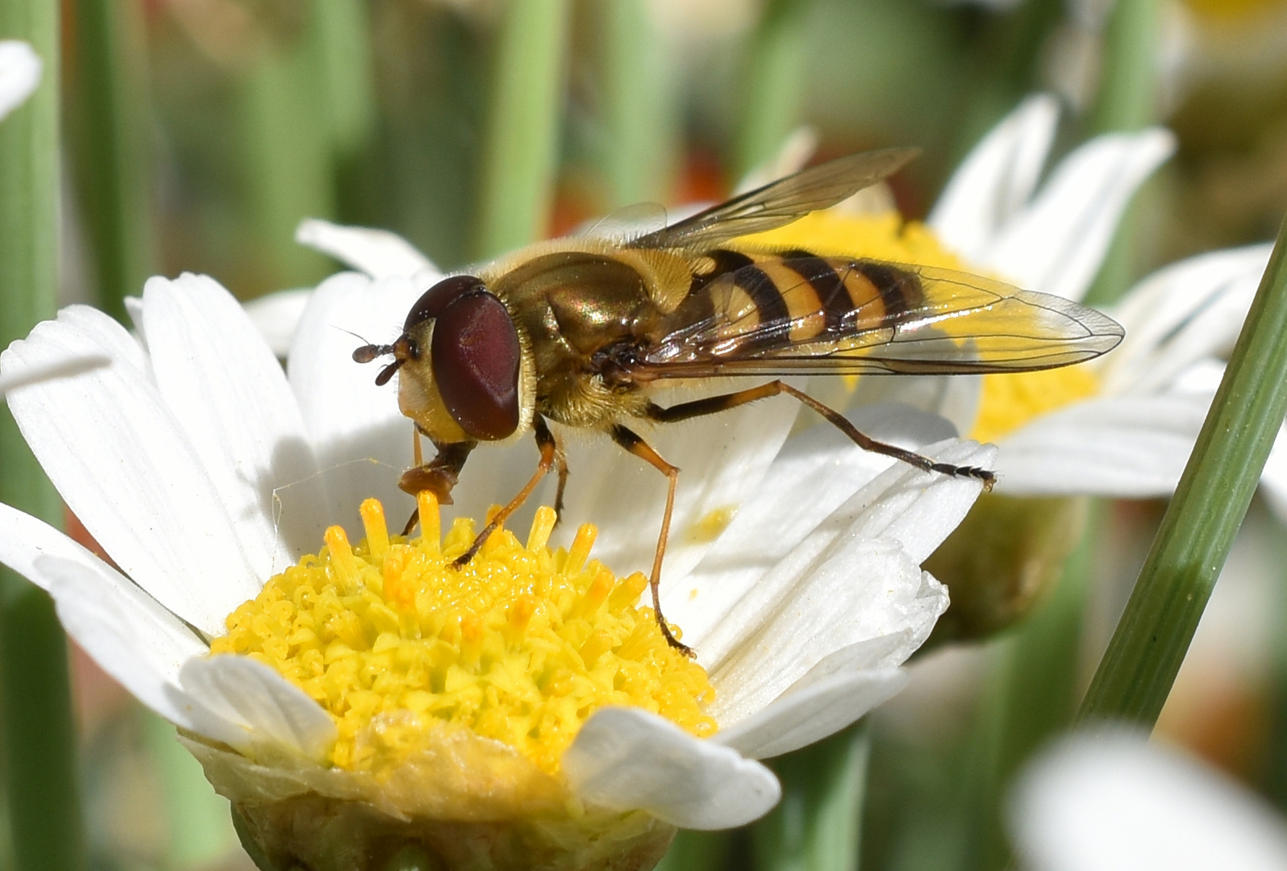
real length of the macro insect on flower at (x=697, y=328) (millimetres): 14
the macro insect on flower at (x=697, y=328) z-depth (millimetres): 50
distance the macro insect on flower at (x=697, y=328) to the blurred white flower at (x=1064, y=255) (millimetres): 15
